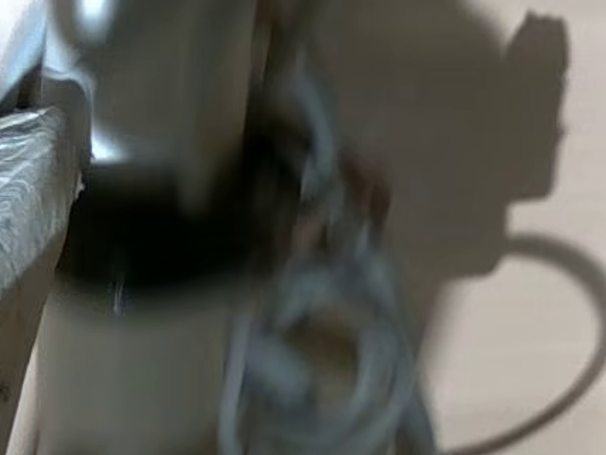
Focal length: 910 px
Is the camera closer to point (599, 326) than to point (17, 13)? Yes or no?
No
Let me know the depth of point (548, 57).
21 centimeters
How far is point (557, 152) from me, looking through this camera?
22 centimeters
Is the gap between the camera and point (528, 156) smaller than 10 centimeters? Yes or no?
No
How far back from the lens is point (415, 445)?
23 centimeters
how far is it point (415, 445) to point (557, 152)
8 centimeters
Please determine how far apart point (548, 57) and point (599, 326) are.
8 centimeters
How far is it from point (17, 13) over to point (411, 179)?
10 centimeters
